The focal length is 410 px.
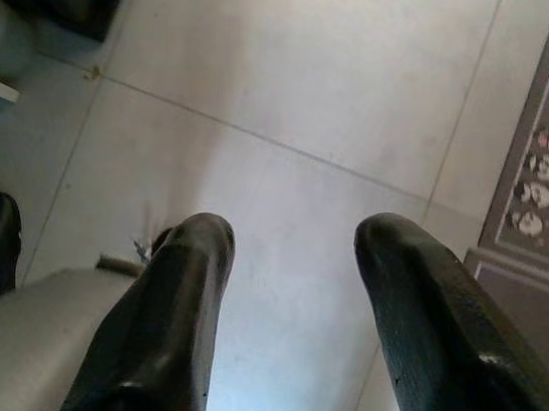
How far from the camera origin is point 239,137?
64.5 cm

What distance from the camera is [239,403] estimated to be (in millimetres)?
671

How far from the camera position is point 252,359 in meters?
0.667

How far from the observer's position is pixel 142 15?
0.625 meters

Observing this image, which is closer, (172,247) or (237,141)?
(172,247)

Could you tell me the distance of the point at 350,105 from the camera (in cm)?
66.2

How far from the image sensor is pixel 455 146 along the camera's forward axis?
687mm

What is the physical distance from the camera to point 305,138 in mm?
657

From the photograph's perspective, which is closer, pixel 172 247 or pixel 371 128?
pixel 172 247

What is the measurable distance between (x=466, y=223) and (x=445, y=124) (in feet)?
0.559

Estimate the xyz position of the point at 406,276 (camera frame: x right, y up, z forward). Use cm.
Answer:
(2.4, -1.3, 7.4)

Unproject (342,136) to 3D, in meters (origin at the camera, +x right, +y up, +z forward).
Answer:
(0.112, 0.112, 0.663)

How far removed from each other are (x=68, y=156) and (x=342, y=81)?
1.477ft

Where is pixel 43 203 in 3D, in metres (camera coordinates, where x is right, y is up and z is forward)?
(-0.358, 0.002, 0.623)

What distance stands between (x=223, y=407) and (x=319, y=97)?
1.733 feet

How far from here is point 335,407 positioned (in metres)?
0.685

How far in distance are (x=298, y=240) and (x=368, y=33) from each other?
0.358m

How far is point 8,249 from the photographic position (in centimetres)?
60.3

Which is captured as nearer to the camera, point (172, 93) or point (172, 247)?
point (172, 247)

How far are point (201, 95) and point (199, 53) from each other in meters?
0.067

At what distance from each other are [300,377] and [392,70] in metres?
0.528
